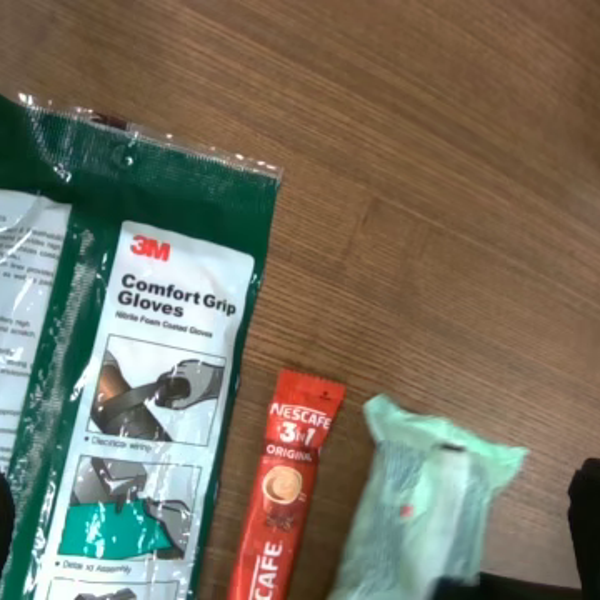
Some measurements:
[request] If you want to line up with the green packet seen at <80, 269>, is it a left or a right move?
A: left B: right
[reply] A
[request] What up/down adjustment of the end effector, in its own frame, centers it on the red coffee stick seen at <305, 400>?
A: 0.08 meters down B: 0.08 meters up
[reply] A
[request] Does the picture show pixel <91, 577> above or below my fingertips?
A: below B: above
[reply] A
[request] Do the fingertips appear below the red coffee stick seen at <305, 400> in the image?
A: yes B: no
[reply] A
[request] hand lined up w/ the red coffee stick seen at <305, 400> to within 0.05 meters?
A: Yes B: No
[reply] B
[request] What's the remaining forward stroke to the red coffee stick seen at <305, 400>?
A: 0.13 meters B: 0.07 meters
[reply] A
